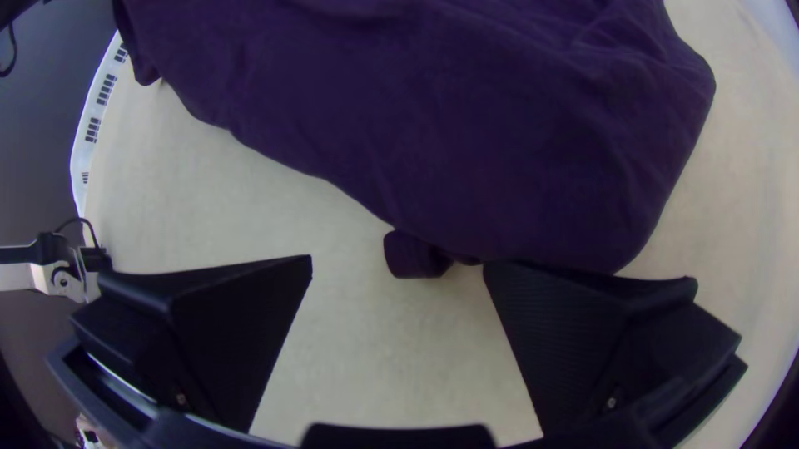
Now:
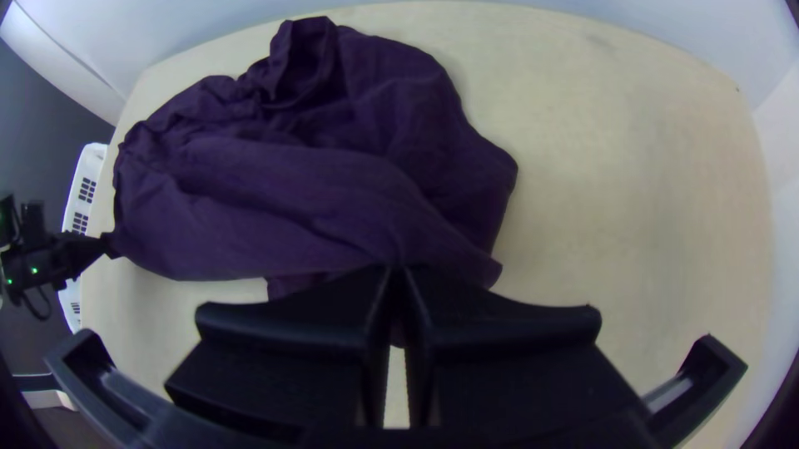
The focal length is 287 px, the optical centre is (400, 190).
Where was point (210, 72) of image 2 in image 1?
out of view
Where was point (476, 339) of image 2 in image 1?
on the gripper
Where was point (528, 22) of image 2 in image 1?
out of view
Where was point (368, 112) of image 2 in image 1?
out of view
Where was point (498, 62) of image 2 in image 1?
out of view
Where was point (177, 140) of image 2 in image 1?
out of view
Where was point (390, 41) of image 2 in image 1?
out of view
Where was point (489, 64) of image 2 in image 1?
out of view
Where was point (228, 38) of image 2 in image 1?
out of view
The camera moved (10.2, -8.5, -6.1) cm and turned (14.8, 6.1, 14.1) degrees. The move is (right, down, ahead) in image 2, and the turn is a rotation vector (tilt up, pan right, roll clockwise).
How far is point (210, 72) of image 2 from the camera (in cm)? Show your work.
Same point in image 1: out of view, so can't triangulate
Estimated depth ≈ 33.4 cm
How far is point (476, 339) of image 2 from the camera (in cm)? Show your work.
Same point in image 1: it moves with the camera, so can't triangulate
Estimated depth ≈ 3.7 cm
